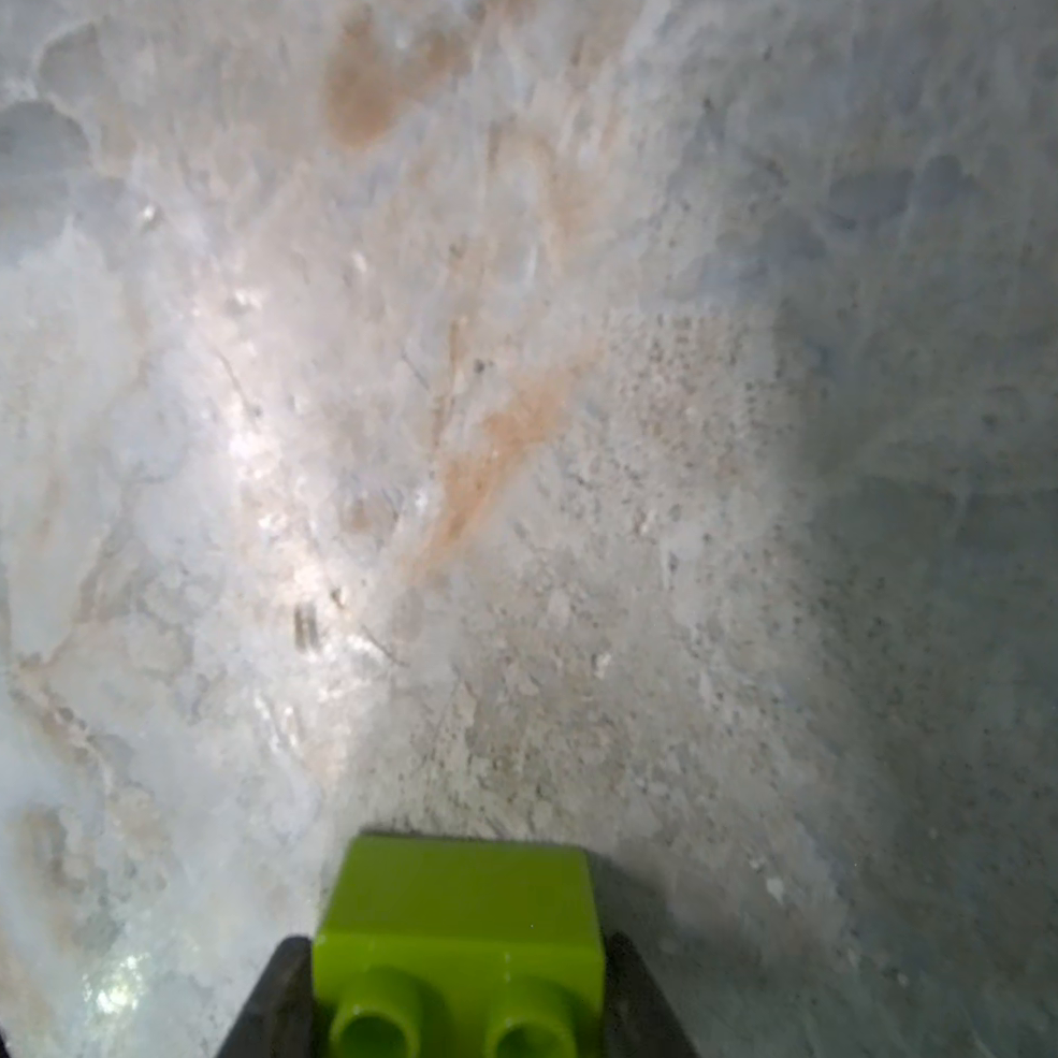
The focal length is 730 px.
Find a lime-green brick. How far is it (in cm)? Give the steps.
Position in the image: (457, 964)
Edges: (320, 1024), (598, 1024)
Size in pixels = 598 − 320 = 278 px
True size ≈ 2.9 cm
Distance = focal length × true size ÷ size in pixels = 730 × 2.9 ÷ 278 = 7.6 cm
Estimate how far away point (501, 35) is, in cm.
7.8
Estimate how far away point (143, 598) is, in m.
0.097
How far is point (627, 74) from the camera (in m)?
0.078
